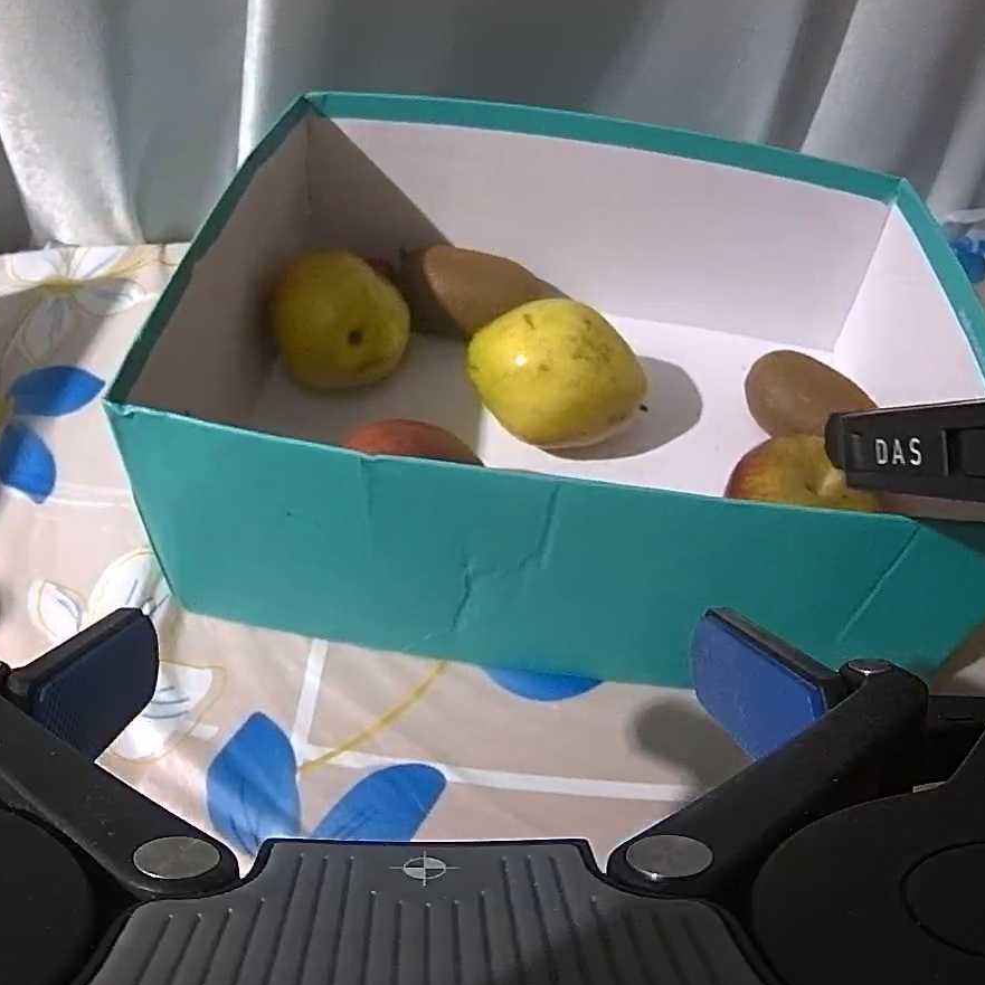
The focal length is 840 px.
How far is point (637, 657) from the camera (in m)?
0.265
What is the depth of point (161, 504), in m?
0.248
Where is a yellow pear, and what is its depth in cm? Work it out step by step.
Location: (559, 378)
Edges: (517, 308), (597, 442)
Span in pixels = sqrt((597 - 517)^2 + (442 - 308)^2) = 156 px
True span: about 6.3 cm
Distance from the camera = focal length * true span / span in pixels = 840 * 6.3 / 156 = 33.9 cm
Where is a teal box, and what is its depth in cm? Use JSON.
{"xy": [720, 252], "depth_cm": 37.9}
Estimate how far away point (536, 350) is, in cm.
33.0
